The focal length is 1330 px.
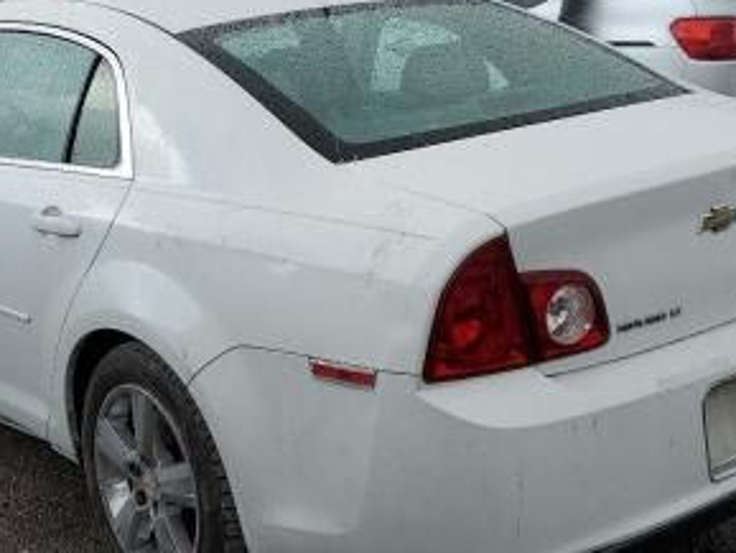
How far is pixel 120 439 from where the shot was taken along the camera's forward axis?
11.0 feet

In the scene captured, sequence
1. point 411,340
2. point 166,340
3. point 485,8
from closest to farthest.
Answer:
point 411,340, point 166,340, point 485,8

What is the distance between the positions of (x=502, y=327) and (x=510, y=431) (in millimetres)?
206

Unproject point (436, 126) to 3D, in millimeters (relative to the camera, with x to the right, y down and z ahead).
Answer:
(160, -352, 3117)

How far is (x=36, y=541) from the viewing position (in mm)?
3847

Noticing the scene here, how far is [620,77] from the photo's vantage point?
11.9 ft

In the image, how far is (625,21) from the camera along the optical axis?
253 inches

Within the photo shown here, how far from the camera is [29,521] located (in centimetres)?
399

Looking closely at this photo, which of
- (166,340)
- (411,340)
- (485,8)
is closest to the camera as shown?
(411,340)

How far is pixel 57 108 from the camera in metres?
3.65

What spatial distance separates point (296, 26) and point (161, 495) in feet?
4.24

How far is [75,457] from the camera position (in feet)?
11.8

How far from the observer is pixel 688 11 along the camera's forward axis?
6.23 m

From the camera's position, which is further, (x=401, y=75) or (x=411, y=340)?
(x=401, y=75)

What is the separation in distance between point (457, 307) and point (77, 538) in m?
1.81

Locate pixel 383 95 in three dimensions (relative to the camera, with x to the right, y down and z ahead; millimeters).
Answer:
(37, -442, 3252)

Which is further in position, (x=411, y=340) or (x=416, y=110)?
(x=416, y=110)

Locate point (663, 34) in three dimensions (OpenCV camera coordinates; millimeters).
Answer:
(1377, -1130, 6258)

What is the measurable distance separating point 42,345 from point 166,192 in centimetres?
70

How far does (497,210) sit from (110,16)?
154 cm

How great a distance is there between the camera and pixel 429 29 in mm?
3709

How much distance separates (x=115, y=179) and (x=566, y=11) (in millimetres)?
3841

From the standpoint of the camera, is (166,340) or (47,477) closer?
(166,340)
